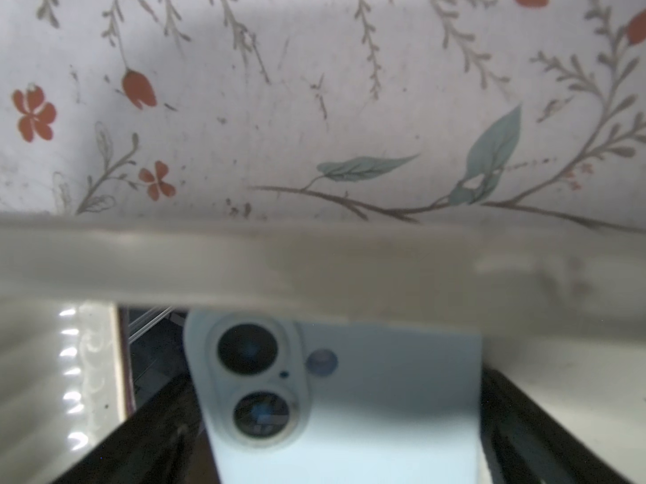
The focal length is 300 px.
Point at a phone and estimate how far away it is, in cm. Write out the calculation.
Pixel: (330, 403)
Edge pixels: (198, 397), (479, 397)
Size in pixels = 479 - 198 = 281 px
Actual size ~ 7.2 cm
Distance = focal length * actual size / size in pixels = 300 * 7.2 / 281 = 7.7 cm
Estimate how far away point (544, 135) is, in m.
0.081
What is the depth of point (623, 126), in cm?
7.8
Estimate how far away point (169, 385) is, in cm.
8.6
